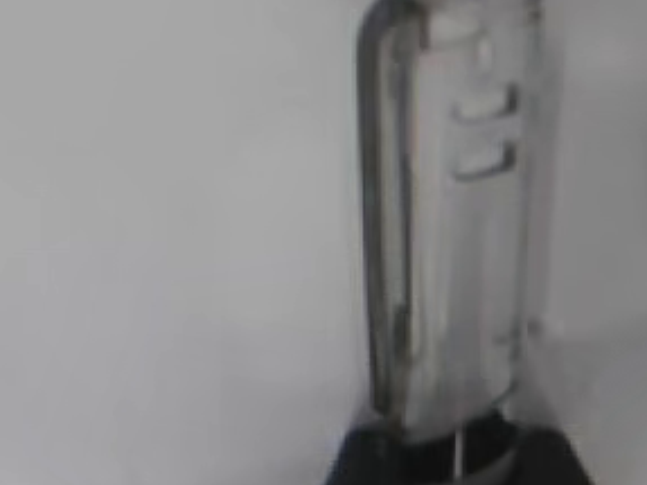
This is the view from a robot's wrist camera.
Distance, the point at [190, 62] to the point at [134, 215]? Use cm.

1.6 centimeters.

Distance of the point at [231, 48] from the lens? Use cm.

9.8 centimeters.

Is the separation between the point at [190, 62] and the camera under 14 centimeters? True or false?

True.

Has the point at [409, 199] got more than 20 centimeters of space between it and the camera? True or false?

False.

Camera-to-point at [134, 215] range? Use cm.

10.7 centimeters.

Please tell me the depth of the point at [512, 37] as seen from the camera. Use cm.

9.2 centimeters.

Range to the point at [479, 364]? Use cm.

10.6 centimeters.

